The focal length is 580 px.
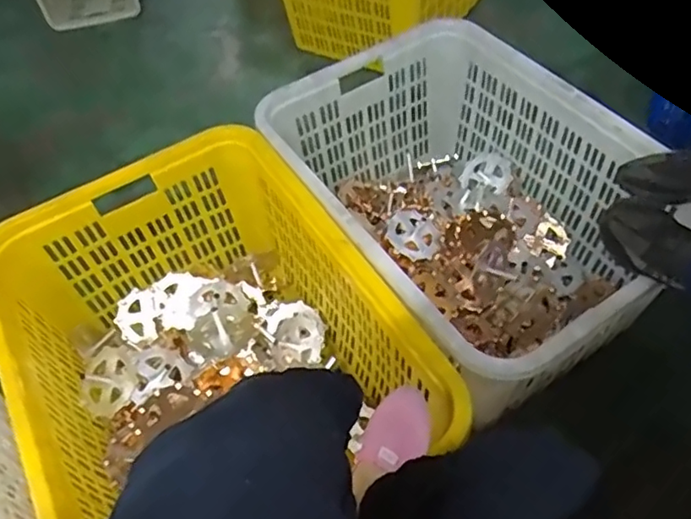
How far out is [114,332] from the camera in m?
1.229

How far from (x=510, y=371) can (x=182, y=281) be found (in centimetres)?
78.7

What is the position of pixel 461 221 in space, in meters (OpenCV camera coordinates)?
(0.257, -0.083, 1.290)

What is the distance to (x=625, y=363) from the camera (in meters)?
1.076

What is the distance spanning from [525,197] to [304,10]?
0.924 m

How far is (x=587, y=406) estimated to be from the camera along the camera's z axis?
3.527ft

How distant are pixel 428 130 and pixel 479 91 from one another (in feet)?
0.557

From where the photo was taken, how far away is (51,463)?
868 mm

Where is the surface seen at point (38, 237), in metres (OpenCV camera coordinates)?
(-0.575, -0.040, 1.097)

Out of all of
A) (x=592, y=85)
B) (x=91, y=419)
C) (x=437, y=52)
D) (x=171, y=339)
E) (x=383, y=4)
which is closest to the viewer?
(x=91, y=419)

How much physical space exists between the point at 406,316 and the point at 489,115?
688mm

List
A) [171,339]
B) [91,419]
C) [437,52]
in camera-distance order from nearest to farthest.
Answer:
[91,419]
[171,339]
[437,52]

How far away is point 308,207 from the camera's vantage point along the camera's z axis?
1021 millimetres

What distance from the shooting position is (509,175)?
4.502 feet

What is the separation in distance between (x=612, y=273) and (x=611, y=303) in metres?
0.444

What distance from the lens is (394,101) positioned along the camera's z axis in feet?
4.548

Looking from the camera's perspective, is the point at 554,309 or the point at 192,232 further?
the point at 192,232

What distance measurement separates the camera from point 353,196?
4.629ft

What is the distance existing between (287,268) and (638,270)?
732 millimetres

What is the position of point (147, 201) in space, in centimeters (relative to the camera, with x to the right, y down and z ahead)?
(-40.1, -11.7, 118.3)

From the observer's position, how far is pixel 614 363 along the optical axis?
1.090 m

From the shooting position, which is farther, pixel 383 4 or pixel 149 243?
pixel 383 4

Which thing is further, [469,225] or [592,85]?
[592,85]
